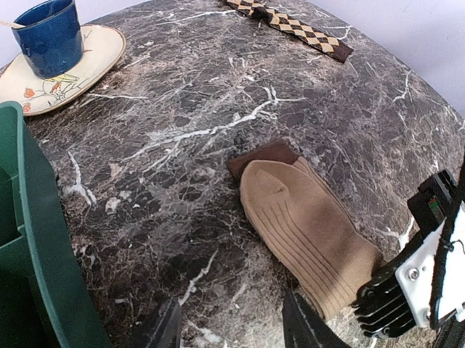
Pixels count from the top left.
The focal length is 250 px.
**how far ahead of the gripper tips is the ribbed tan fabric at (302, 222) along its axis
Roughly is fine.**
Roughly 0.11 meters ahead of the tips.

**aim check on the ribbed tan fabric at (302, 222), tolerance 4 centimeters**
no

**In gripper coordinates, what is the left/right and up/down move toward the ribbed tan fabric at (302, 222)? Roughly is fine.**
Go 0.06 meters to the right and 0.04 meters down.

